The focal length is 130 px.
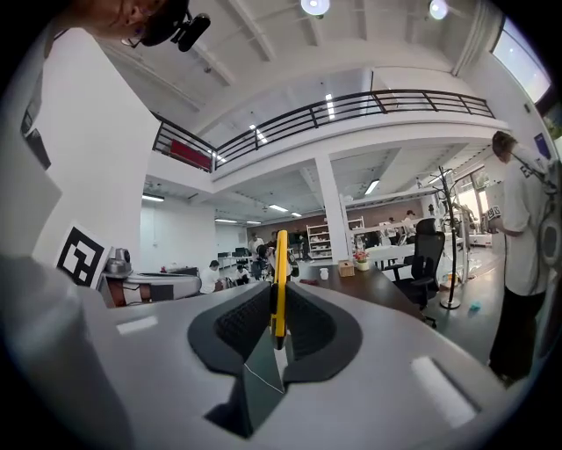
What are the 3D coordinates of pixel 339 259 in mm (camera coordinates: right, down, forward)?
(795, 523, 1642)

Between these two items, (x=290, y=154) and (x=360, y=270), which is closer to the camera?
(x=360, y=270)

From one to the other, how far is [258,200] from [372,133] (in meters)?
3.57

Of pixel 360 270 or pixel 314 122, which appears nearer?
pixel 360 270

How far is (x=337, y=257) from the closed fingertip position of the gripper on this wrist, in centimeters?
178.9

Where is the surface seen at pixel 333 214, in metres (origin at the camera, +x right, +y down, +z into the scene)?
(0.716, -0.077, 1.702)

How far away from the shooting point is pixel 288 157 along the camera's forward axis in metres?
1.99

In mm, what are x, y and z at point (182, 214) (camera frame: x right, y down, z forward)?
(-2647, -154, 3110)

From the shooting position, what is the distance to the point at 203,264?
11.484 feet

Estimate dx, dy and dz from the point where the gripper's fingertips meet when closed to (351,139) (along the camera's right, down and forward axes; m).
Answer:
(1.051, -1.236, 1.504)

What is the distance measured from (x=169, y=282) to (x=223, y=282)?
3.62 meters

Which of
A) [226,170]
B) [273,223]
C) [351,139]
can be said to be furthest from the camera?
[273,223]

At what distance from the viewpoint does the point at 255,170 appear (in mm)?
2244

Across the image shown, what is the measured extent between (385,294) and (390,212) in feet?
16.70

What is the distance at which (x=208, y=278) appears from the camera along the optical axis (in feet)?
8.82

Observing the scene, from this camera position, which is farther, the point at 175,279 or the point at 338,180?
the point at 338,180

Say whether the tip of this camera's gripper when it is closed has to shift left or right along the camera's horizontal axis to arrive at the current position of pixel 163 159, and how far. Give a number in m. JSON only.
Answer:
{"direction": "left", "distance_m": 2.074}

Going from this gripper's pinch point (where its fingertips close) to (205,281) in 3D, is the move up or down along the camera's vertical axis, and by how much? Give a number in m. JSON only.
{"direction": "down", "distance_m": 1.345}

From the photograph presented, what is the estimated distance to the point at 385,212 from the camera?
167.08 inches

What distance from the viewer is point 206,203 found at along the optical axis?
3.94m

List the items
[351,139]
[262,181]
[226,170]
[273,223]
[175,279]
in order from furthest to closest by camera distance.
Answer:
[273,223] → [262,181] → [226,170] → [351,139] → [175,279]

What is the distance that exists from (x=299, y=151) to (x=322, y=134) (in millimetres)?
439

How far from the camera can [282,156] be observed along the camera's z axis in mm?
2040

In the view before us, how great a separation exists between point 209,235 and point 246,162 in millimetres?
2792

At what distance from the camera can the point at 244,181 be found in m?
2.35

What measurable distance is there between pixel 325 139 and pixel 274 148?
82.2cm

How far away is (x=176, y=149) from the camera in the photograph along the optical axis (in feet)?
7.08
